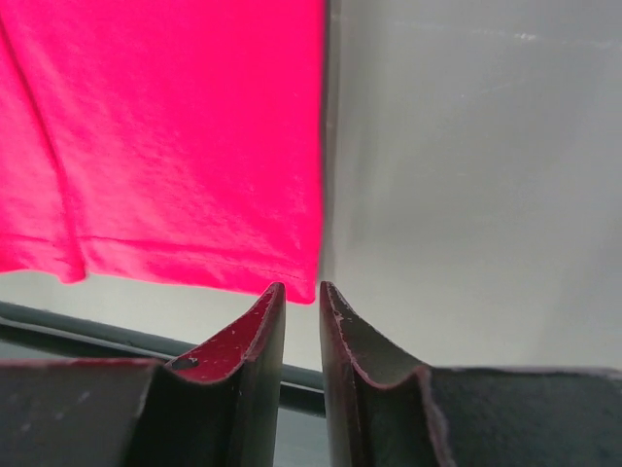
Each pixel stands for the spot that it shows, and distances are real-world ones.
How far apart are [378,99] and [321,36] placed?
3.1cm

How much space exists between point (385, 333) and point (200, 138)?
13.3 cm

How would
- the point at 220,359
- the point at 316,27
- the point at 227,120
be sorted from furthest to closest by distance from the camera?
the point at 227,120 → the point at 316,27 → the point at 220,359

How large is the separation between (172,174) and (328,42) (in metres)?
0.090

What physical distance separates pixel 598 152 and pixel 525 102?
3.3 cm

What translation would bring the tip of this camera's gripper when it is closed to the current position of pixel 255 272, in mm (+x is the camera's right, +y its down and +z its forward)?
(-24, -2, 41)

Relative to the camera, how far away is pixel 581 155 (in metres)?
0.138

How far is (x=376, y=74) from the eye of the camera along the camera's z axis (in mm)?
139

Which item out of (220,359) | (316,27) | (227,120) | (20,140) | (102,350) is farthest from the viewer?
(102,350)

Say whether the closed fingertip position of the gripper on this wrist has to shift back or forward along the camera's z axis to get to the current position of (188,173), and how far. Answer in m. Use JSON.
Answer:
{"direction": "forward", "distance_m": 0.024}

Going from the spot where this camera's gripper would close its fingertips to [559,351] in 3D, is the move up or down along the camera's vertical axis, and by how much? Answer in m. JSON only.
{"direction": "down", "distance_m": 0.036}

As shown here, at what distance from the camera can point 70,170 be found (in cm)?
18.6

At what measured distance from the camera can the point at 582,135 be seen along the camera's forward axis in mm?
135

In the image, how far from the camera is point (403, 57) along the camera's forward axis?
13.5 cm

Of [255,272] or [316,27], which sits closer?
[316,27]

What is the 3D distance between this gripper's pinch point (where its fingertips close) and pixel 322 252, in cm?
3.8

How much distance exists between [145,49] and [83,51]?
0.029m

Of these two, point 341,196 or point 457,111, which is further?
point 341,196

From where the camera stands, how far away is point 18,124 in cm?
17.9

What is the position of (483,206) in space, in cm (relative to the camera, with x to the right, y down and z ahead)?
(7.1, -1.2, 15.6)

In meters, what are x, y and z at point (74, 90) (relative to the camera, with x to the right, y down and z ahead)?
(-0.103, -0.064, 0.164)

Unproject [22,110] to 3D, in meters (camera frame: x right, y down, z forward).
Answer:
(-0.134, -0.059, 0.175)

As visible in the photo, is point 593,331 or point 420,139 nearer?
point 420,139

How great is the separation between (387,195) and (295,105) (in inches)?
2.07

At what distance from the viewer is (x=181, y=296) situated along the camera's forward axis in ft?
0.720

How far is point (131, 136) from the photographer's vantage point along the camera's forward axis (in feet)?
0.558

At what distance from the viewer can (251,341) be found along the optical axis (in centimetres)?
8.8
